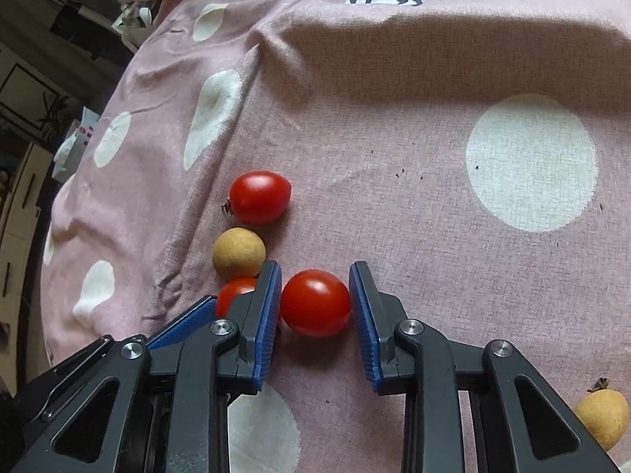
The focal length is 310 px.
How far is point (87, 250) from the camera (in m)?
0.233
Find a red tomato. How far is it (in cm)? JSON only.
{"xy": [314, 300], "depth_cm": 11.0}
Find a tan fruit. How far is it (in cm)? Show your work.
Pixel: (240, 253)
Endpoints: (234, 227), (242, 276)
Apparent size = sqrt((242 - 234)**2 + (276 - 227)**2) = 50 px
Physical size ~ 2.4 cm
Distance from the camera = focal length * physical size / apparent size = 310 * 2.4 / 50 = 14.9 cm
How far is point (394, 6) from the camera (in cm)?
14.5
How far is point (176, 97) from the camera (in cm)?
25.2
